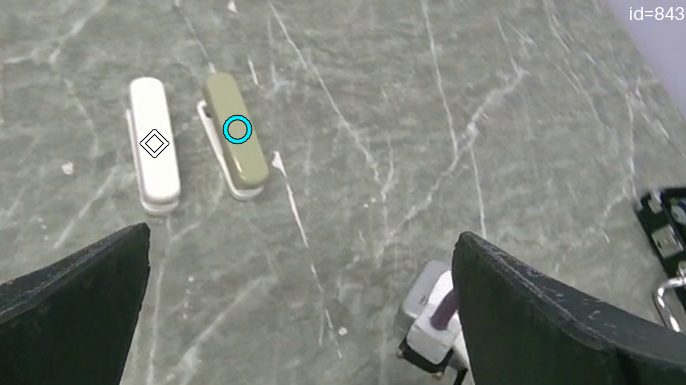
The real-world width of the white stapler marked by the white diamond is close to 1.2 inches.
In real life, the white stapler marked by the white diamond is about 4.3 inches long.
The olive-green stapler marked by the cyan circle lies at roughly 17.5 inches from the camera.
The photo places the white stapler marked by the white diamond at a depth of 16.3 inches.
